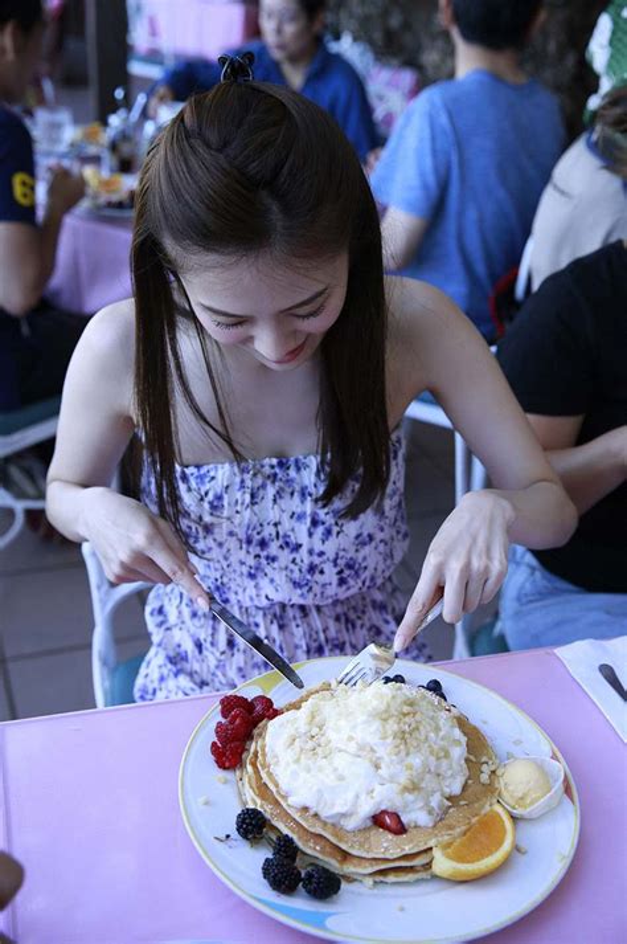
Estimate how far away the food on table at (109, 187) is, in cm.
279.9
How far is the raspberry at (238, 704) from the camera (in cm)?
96.8
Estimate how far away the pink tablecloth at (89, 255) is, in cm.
267.6
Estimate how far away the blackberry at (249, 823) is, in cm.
83.1
